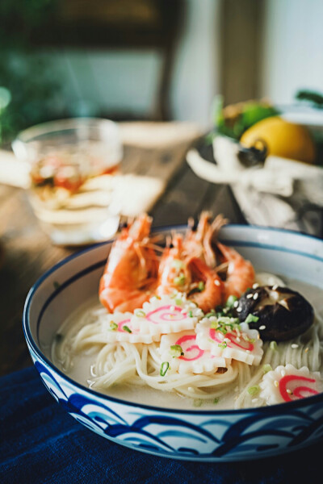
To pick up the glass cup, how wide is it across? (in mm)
Around 74 mm

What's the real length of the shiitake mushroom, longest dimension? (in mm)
Around 47 mm

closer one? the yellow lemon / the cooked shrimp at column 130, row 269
The cooked shrimp

